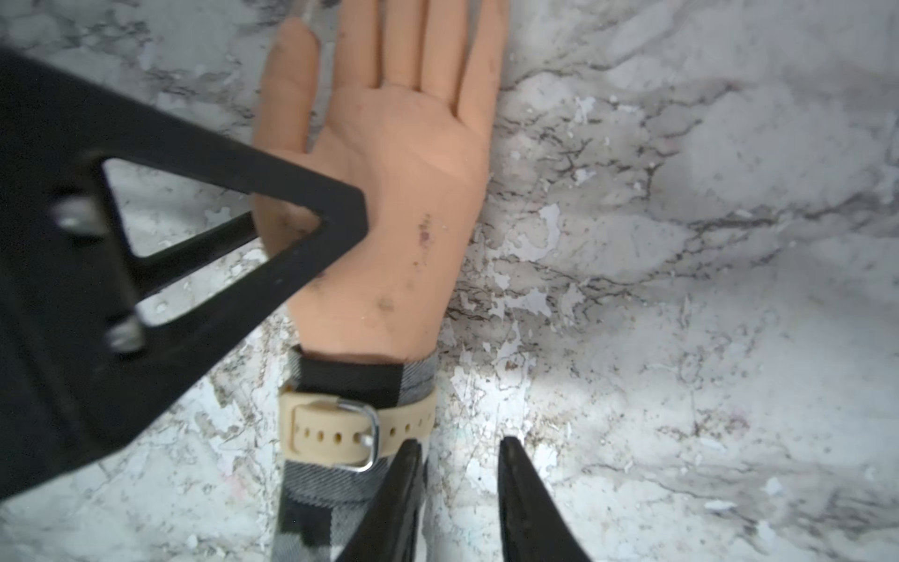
Question: The watch at column 336, row 431 - right of the hand or not?
Answer: Nope

Question: How much further along its pointing direction must the tool tip go to reach the level of the watch at column 336, row 431? Give it in cm. Digits only.
Answer: 0.6

